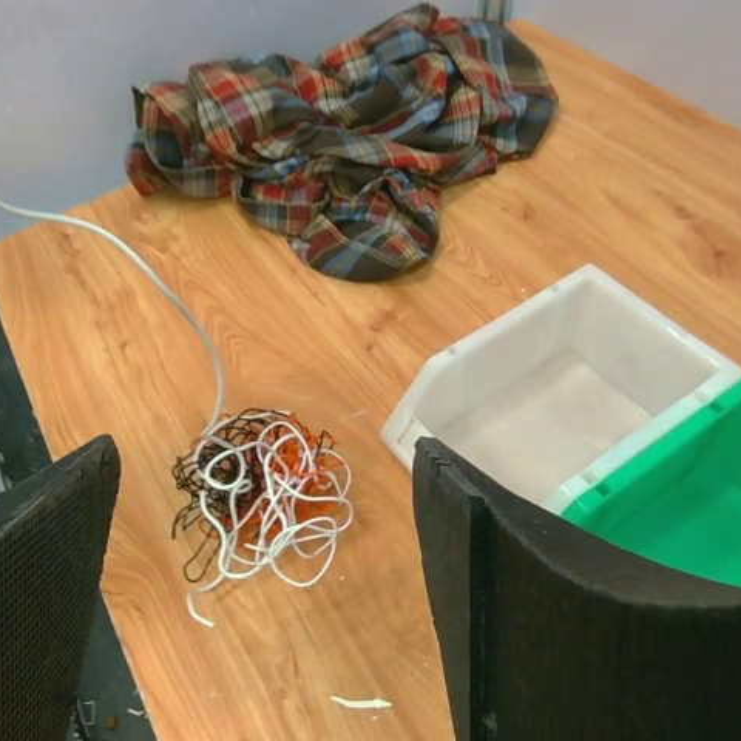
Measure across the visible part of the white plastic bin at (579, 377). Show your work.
Real size ≈ 11.8 cm
Opposite edges: (498, 319), (611, 470)
Apparent size = sqrt((611 - 498)^2 + (470 - 319)^2) = 189 px
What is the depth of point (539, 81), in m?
0.683
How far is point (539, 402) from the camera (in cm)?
48.0
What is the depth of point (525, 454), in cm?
45.5
